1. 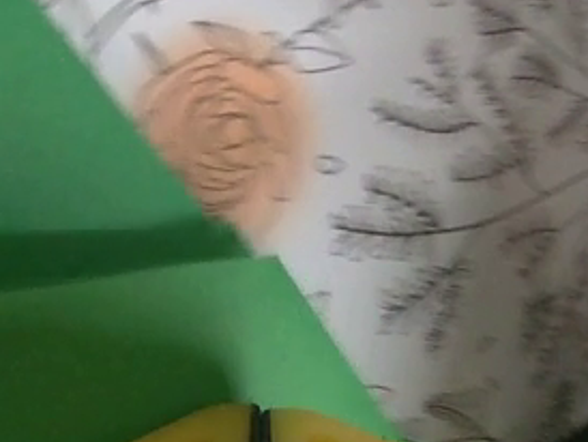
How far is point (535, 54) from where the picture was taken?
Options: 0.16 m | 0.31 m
0.16 m

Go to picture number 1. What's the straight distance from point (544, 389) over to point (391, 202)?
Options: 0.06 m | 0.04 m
0.06 m

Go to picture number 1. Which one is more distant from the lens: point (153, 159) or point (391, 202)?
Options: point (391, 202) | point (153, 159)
point (391, 202)

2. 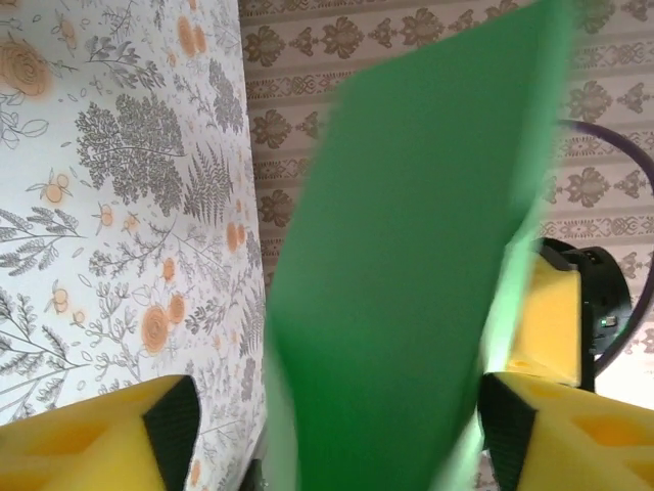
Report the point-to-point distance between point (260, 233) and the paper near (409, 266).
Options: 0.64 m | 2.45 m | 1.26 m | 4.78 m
0.64 m

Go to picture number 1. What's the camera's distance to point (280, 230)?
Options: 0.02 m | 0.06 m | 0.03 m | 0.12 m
0.12 m

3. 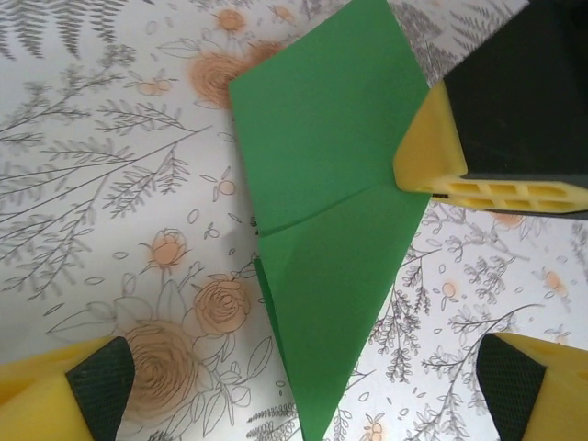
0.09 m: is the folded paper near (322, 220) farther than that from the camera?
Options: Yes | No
Yes

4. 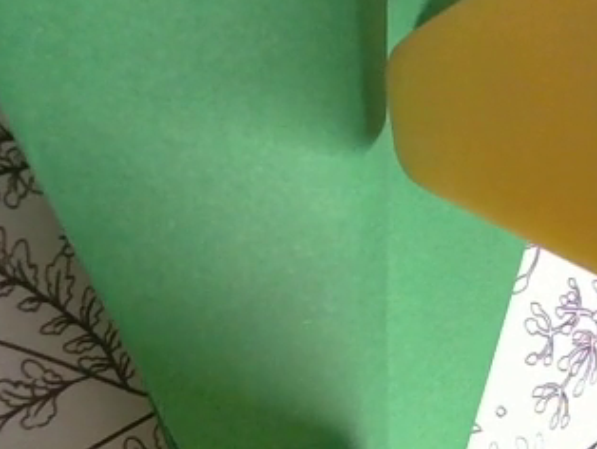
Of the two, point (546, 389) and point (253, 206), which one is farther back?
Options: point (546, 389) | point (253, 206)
point (546, 389)

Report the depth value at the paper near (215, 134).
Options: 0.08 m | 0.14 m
0.08 m

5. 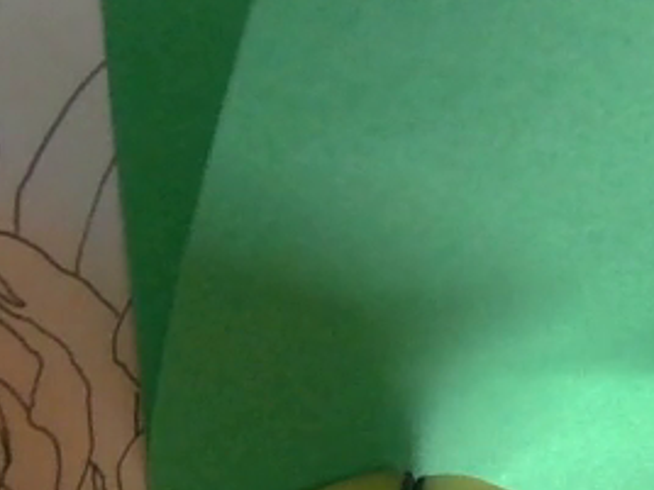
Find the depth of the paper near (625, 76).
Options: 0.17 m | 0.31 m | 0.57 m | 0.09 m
0.09 m

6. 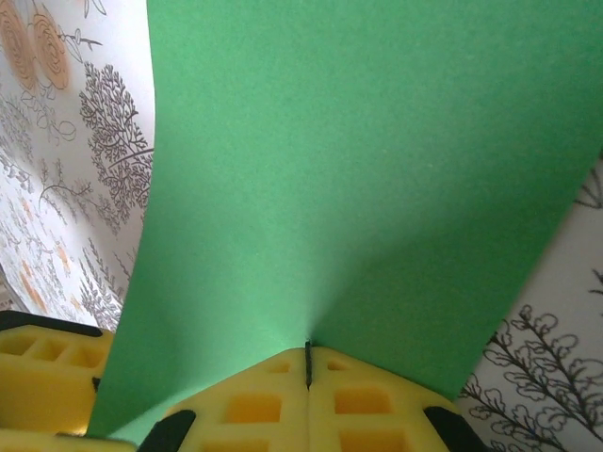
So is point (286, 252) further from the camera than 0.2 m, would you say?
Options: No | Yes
No

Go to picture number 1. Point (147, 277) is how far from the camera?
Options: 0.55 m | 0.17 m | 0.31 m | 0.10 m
0.10 m

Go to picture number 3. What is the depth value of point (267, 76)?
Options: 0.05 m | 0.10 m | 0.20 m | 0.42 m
0.20 m

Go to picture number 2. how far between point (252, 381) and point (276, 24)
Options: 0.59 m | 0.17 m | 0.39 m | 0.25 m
0.59 m

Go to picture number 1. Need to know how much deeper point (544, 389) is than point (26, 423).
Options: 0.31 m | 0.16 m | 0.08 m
0.08 m

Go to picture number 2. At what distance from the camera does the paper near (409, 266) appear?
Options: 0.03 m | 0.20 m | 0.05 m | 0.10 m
0.10 m

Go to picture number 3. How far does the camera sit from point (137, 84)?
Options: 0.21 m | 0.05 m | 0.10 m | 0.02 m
0.21 m

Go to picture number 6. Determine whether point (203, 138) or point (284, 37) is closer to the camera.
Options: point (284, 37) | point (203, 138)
point (284, 37)

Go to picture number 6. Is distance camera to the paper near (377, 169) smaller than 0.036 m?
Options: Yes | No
No

